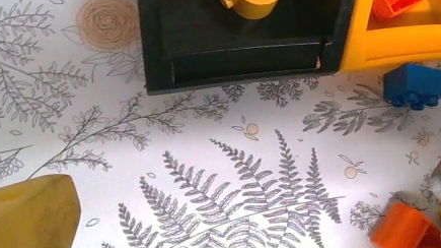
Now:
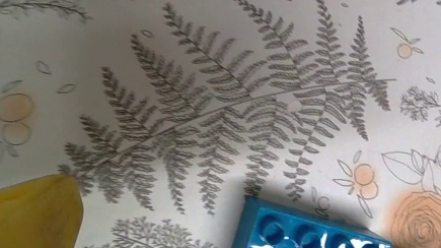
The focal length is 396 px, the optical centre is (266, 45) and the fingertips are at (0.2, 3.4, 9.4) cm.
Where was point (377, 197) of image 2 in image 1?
out of view
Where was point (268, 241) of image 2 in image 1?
out of view
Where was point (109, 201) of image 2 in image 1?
out of view
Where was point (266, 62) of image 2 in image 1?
[240, 190]
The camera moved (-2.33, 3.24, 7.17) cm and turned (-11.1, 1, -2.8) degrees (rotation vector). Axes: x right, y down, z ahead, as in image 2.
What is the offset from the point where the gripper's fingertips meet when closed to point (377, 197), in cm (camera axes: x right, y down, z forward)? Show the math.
Match in image 1: out of view, so can't triangulate
Depth by eye ≈ 19.2 cm
Right of the camera = (x - centre x) * depth / focal length = (377 - 266) * 19.2 / 396 = 5.4 cm
Down from the camera = (y - centre y) * depth / focal length = (197 - 45) * 19.2 / 396 = 7.4 cm
Offset = (right, down, depth) - fingertips = (5.4, 7.4, 19.2) - (0.2, 3.4, 9.4) = (5.2, 4.0, 9.8) cm
If I closed now, would that point be between the fingertips? no
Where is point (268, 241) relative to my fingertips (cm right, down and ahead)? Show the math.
Match in image 1: out of view, so can't triangulate
Depth by eye ≈ 15.6 cm
Right of the camera = (x - centre x) * depth / focal length = (268 - 266) * 15.6 / 396 = 0.1 cm
Down from the camera = (y - centre y) * depth / focal length = (241 - 45) * 15.6 / 396 = 7.7 cm
Offset = (right, down, depth) - fingertips = (0.1, 7.7, 15.6) - (0.2, 3.4, 9.4) = (-0.1, 4.3, 6.2) cm
If I closed now, would that point be between the fingertips? no
